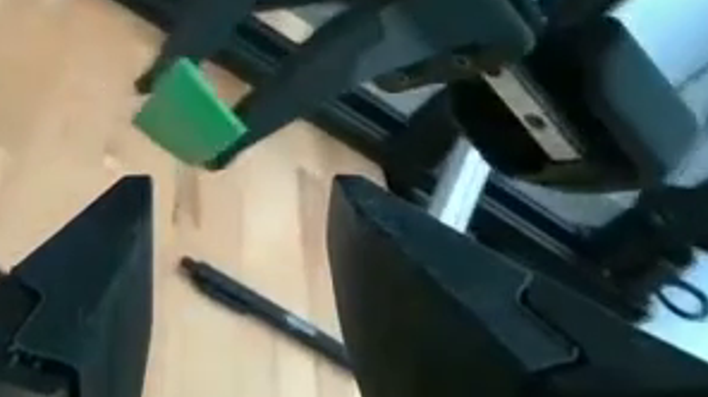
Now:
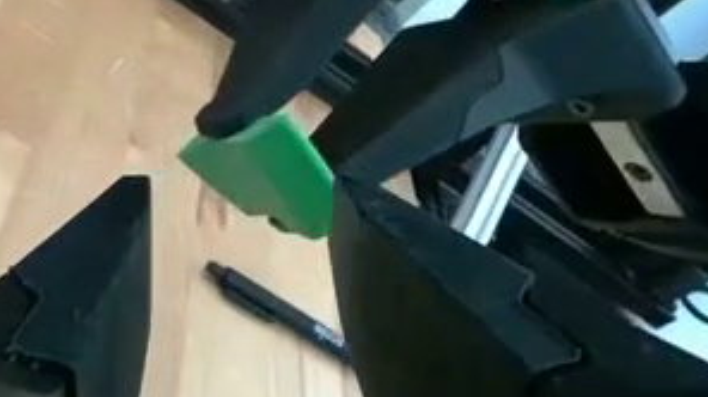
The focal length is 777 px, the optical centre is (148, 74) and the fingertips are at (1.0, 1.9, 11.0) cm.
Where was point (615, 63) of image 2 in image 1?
[477, 18]
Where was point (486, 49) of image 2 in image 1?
[367, 14]
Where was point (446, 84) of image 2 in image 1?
[334, 45]
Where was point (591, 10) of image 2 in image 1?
out of view
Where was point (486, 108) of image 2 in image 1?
[372, 63]
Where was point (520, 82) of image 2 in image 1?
[399, 40]
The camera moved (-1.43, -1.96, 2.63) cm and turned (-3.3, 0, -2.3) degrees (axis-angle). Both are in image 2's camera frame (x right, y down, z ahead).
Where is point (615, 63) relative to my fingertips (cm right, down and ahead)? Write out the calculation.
Match in image 1: (477, 18)
Lens distortion: small
Corrected for the turn = (477, 18) rotated by (3.3, 0, 2.3) degrees = (482, -14)
Parallax in x = 482 − 615 = -133 px
Pixels from centre = 482 − 148 = 334 px
Depth = (focal length × move right − pixels from centre × move ahead) / parallax = (777 × (-1.43) − 334 × 2.63) / (-133) = (-1111.11 − 878.42) / (-133) = -1989.53 / (-133) = 15.0 cm
Right of the camera = (x − centre x) × depth / focal length = (615 − 148) × 15.0 / 777 = 9.0 cm
Down from the camera = (y − centre y) × depth / focal length = (63 − 74) × 15.0 / 777 = -0.2 cm
From the fingertips = (right, down, depth) − fingertips = (9.0, -0.2, 15.0) − (1.0, 1.9, 11.0) = (8.0, -2.1, 4.0) cm
Between the fingers? no
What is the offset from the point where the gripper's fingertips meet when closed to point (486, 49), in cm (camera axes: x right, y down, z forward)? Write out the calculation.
Match in image 1: (367, 14)
Lens distortion: small
Corrected for the turn = (367, 14) rotated by (3.3, 0, 2.3) degrees = (371, -22)
Parallax in x = 371 − 486 = -115 px
Pixels from centre = 371 − 148 = 223 px
Depth = (focal length × move right − pixels from centre × move ahead) / parallax = (777 × (-1.43) − 223 × 2.63) / (-115) = (-1111.11 − 586.49) / (-115) = -1697.6 / (-115) = 14.8 cm
Right of the camera = (x − centre x) × depth / focal length = (486 − 148) × 14.8 / 777 = 6.4 cm
Down from the camera = (y − centre y) × depth / focal length = (49 − 74) × 14.8 / 777 = -0.5 cm
From the fingertips = (right, down, depth) − fingertips = (6.4, -0.5, 14.8) − (1.0, 1.9, 11.0) = (5.4, -2.4, 3.8) cm
Between the fingers? no
